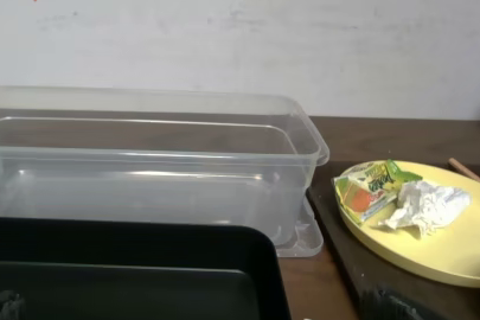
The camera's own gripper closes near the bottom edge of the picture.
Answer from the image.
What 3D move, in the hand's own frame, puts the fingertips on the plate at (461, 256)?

right by 24.6 cm, down by 14.8 cm, forward by 20.7 cm

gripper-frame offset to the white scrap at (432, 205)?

right by 23.2 cm, down by 11.8 cm, forward by 24.6 cm

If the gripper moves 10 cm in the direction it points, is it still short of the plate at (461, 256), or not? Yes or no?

yes

